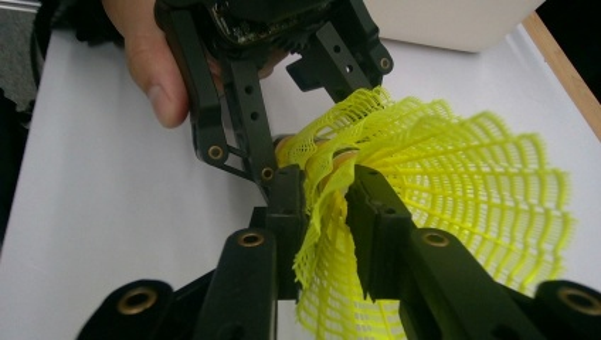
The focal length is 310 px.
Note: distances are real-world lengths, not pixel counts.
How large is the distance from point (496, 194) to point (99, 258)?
0.579ft

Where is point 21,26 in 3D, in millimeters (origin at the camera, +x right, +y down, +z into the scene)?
(-919, -476, 1016)

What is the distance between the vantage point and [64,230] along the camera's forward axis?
15.3 centimetres

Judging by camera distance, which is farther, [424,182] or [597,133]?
[597,133]

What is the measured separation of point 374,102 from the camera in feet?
0.37

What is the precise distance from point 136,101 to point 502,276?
0.686 ft

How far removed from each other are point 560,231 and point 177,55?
0.450 ft

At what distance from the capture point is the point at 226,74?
0.390ft

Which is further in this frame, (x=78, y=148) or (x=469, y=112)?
(x=469, y=112)

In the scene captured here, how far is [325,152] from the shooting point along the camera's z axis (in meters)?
0.10

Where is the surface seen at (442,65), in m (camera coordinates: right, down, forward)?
(0.143, -0.104, 0.306)

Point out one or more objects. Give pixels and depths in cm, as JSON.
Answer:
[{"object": "skirt", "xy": [459, 184], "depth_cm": 11.6}]

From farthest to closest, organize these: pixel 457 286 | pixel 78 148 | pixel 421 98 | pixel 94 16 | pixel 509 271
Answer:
pixel 421 98, pixel 94 16, pixel 78 148, pixel 509 271, pixel 457 286

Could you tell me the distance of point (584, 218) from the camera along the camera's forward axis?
268 millimetres

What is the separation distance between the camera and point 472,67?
0.32 m

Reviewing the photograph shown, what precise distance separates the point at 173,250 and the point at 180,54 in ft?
0.34

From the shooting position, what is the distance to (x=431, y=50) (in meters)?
0.31

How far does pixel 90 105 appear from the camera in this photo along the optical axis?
18.5 cm
